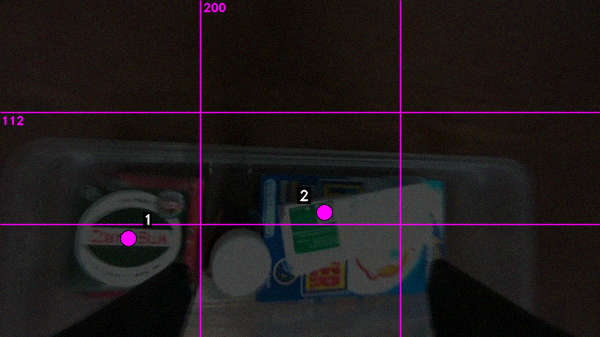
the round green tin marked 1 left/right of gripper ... left
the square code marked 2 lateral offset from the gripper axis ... right by 0.017 m
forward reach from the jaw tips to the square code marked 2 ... 0.114 m
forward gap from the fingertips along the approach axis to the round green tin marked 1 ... 0.073 m
